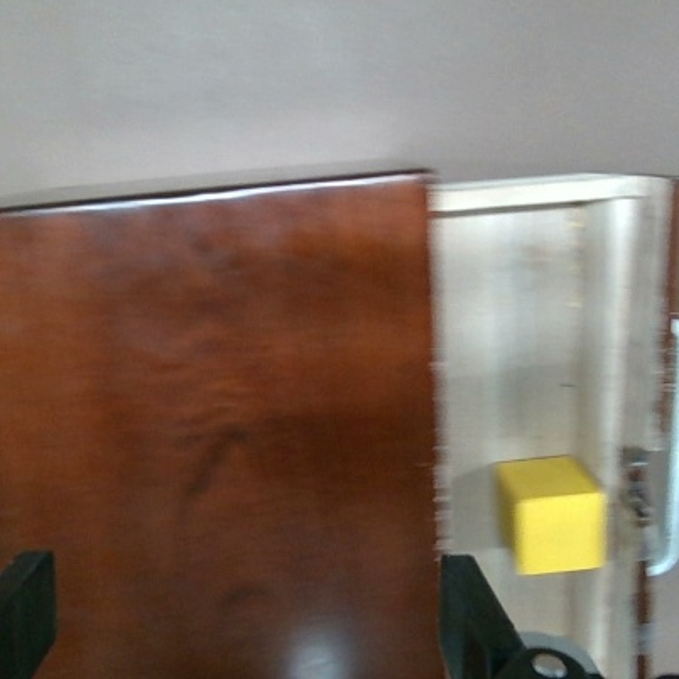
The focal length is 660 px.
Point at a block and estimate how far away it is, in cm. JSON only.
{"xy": [553, 507], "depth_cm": 36.5}
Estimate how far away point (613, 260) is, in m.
0.352
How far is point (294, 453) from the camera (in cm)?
31.8
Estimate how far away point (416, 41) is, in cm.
46.2
